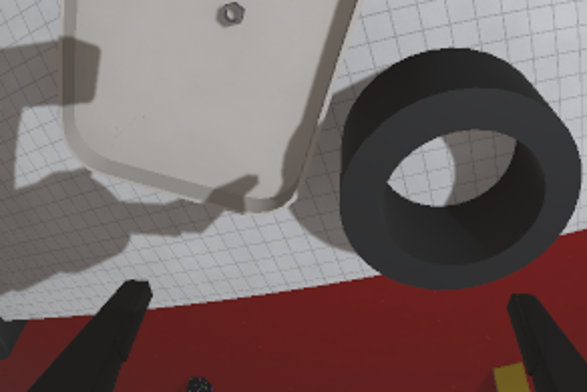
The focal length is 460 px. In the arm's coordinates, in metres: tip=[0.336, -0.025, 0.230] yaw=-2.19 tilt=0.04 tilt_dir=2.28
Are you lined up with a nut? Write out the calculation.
Nut: at (226, 18)
Going straight down, the gripper lands at: (340, 78)
Gap right in the picture ≈ -0.053 m
Gap up in the picture ≈ 0.031 m
Picture right, in the arm's axes = (cos(yaw), sin(yaw)) = (cos(-2.19), sin(-2.19)) = (-0.580, -0.814)
Picture up, in the arm's axes = (-sin(yaw), cos(yaw)) = (0.814, -0.580)
Move = gap right × picture right + gap up × picture up = -0.053 × (-0.580, -0.814) + 0.031 × (0.814, -0.580) = (0.056, 0.025) m
New position = tip + move = (0.336, -0.025) + (0.056, 0.025) = (0.392, 0.000) m
Distance to move = √(0.056² + 0.025²) = 0.061 m
Lined up (within 0.02 m)? 0.061 ≥ 0.02, so no
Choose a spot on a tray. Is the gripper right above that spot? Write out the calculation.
Tray: at (172, 39)
Going straight down, the gripper lands at: (340, 78)
Gap right in the picture ≈ -0.081 m
Gap up in the picture ≈ 0.021 m
Picture right, in the arm's axes = (cos(yaw), sin(yaw)) = (cos(-2.19), sin(-2.19)) = (-0.580, -0.814)
Picture up, in the arm's axes = (-sin(yaw), cos(yaw)) = (0.814, -0.580)
Move = gap right × picture right + gap up × picture up = -0.081 × (-0.580, -0.814) + 0.021 × (0.814, -0.580) = (0.064, 0.054) m
New position = tip + move = (0.336, -0.025) + (0.064, 0.054) = (0.400, 0.029) m
Distance to move = √(0.064² + 0.054²) = 0.084 m
Lined up (within 0.02 m)? 0.084 ≥ 0.02, so no
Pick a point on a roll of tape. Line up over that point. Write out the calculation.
Roll of tape: at (470, 226)
Going straight down, the gripper lands at: (340, 78)
Gap right in the picture ≈ 0.074 m
Gap up in the picture ≈ -0.071 m
Picture right, in the arm's axes = (cos(yaw), sin(yaw)) = (cos(-2.19), sin(-2.19)) = (-0.580, -0.814)
Picture up, in the arm's axes = (-sin(yaw), cos(yaw)) = (0.814, -0.580)
Move = gap right × picture right + gap up × picture up = 0.074 × (-0.580, -0.814) + (-0.071) × (0.814, -0.580) = (-0.101, -0.019) m
New position = tip + move = (0.336, -0.025) + (-0.101, -0.019) = (0.235, -0.044) m
Distance to move = √((-0.101)² + (-0.019)²) = 0.103 m
Lined up before moving (within 0.02 m)? 0.103 ≥ 0.02, so no
